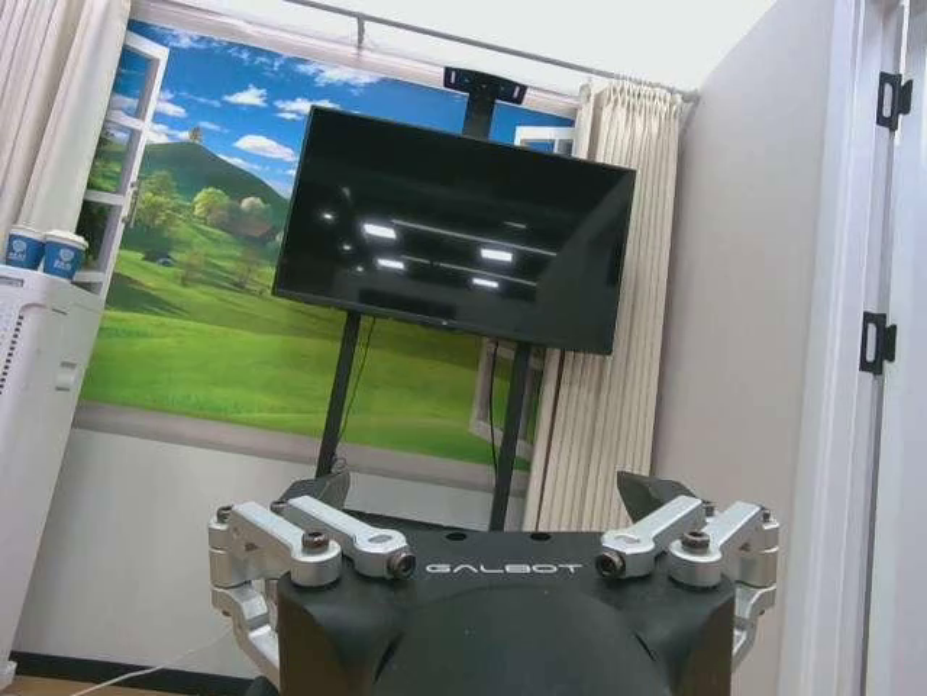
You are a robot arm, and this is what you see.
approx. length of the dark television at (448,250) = 96 cm
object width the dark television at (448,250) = 55 cm
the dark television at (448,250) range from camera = 160 cm
